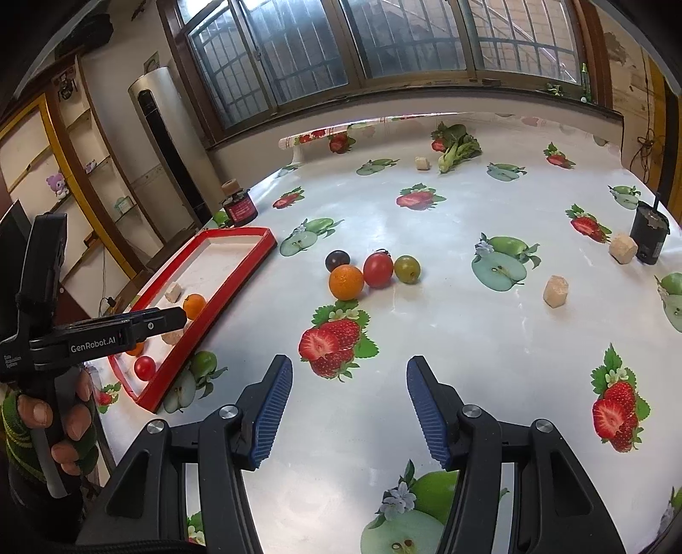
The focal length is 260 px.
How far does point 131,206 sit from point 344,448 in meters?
2.23

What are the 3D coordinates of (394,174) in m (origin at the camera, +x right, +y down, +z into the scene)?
(0.088, -0.226, 0.456)

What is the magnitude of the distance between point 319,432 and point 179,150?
207.6cm

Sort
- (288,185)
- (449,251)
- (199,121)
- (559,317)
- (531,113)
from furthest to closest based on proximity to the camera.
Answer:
(199,121) → (531,113) → (288,185) → (449,251) → (559,317)

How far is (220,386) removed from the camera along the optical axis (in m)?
0.23

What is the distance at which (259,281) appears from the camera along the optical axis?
330 mm

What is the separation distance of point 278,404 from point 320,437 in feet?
0.34

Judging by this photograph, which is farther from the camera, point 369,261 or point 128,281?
point 128,281

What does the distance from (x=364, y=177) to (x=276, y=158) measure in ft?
4.80

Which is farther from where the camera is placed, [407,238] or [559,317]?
[407,238]

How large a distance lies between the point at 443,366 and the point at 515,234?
19.5cm

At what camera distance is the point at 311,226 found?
0.39 m

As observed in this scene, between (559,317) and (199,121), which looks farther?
(199,121)

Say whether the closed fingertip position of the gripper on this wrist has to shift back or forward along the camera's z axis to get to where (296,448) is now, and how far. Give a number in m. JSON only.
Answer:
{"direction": "forward", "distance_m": 0.043}

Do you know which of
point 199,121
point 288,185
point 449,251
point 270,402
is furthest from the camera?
point 199,121

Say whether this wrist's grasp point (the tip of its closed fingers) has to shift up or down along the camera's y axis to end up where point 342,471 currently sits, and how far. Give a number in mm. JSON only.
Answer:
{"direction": "down", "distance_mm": 88}

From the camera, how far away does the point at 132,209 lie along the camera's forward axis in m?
1.47

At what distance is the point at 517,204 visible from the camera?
302mm

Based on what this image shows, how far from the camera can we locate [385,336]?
0.731ft

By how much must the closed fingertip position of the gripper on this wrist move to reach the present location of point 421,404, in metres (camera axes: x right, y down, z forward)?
(0.028, 0.007, -0.035)

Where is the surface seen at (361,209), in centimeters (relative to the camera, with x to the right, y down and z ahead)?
(2.1, -12.7, 38.5)

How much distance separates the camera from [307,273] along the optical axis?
0.31 m

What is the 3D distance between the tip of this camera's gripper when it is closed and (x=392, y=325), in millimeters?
108

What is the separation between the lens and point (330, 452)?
0.16 meters

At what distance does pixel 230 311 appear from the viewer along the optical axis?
0.998 ft

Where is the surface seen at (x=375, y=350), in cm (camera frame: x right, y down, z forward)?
(2.3, 4.8, 21.7)

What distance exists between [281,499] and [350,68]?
5.506 feet
